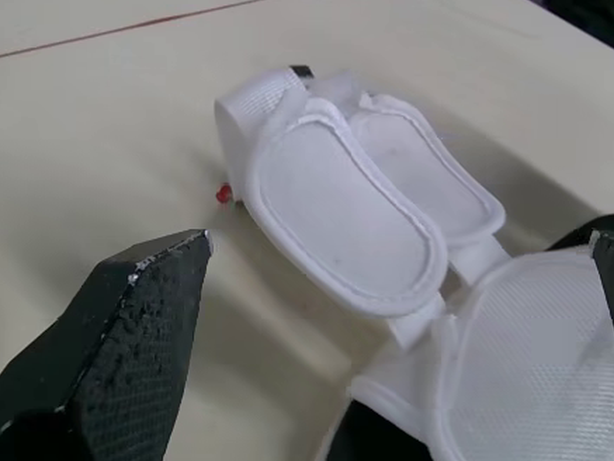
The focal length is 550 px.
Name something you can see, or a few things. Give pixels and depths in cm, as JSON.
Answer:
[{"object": "straps", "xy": [351, 207], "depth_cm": 17.5}]

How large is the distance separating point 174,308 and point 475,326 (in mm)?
109

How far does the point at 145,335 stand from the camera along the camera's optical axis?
0.07 meters

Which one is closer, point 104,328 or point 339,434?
point 104,328

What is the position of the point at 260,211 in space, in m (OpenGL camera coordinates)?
(-0.013, 0.006, -0.162)

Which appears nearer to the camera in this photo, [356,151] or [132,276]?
[132,276]

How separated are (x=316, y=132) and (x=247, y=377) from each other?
82 mm

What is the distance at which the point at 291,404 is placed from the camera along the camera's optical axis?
0.588ft

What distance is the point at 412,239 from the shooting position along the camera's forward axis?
177mm

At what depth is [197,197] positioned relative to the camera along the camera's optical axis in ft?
0.80

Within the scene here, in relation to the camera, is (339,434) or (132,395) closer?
(132,395)

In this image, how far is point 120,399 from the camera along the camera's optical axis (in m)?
0.07

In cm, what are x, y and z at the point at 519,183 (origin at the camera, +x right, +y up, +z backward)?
(12.9, 2.9, -32.8)

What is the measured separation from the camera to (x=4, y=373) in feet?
0.21

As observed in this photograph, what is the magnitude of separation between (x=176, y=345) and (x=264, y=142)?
3.57 inches

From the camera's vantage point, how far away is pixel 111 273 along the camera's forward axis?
75 mm

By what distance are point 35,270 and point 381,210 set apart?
0.385 ft

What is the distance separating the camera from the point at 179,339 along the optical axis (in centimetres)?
8.7
